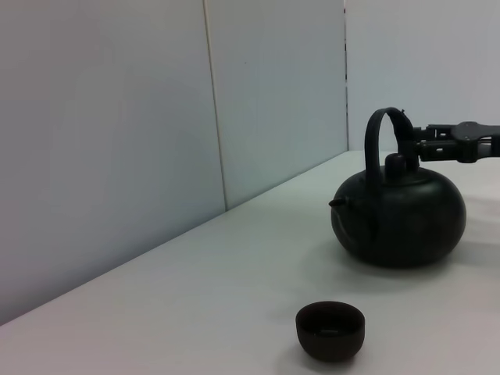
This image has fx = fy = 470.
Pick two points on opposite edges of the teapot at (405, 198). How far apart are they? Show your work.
True size ≈ 17.0 cm
Edge pixels: (373, 265), (440, 125)
Apparent size = √((440 - 373)² + (265 - 125)²) = 155 px
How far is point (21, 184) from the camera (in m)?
0.468
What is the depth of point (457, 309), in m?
0.405
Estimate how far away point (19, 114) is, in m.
0.458
